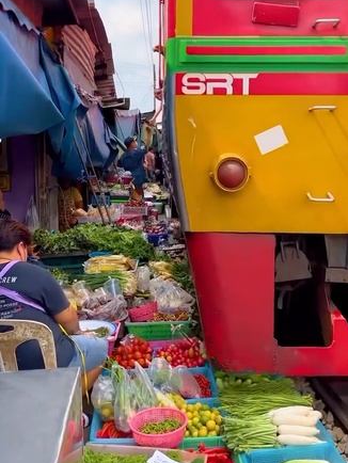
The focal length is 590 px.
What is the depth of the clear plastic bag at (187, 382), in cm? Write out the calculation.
Edges: (185, 367), (185, 398)
True size: about 20.7 cm
Apparent size = 398 - 367 = 31 px
Depth = focal length * true size / apparent size = 590 * 20.7 / 31 = 394.0 cm
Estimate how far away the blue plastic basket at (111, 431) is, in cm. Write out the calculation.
Edges: (88, 438), (132, 438)
True size: about 25.5 cm
Apparent size = 132 - 88 = 44 px
Depth = focal length * true size / apparent size = 590 * 25.5 / 44 = 341.9 cm
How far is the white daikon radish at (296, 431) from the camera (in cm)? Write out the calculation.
Edges: (277, 429), (319, 432)
True size: about 23.2 cm
Apparent size = sqrt((319 - 277)^2 + (432 - 429)^2) = 42 px
Depth = focal length * true size / apparent size = 590 * 23.2 / 42 = 325.9 cm
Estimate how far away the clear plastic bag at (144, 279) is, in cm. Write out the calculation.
Edges: (144, 265), (143, 293)
True size: about 30.4 cm
Apparent size = sqrt((144 - 143)^2 + (293 - 265)^2) = 28 px
Depth = focal length * true size / apparent size = 590 * 30.4 / 28 = 640.6 cm
